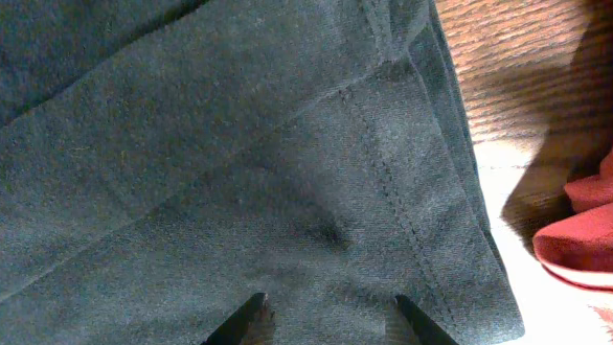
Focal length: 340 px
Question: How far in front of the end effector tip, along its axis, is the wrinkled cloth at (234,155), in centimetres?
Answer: Around 4.2 centimetres to go.

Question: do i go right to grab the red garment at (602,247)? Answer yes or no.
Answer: yes

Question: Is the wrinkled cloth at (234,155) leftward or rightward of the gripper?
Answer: Left, as far as I can tell.

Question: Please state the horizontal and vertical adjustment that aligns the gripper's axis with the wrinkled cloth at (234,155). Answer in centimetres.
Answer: Go 3.3 centimetres to the left and 3.1 centimetres up.

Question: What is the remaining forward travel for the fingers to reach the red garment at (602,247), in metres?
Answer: Close to 0.014 metres.

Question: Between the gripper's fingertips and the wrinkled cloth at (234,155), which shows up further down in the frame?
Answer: In the frame, the gripper's fingertips appear further down.

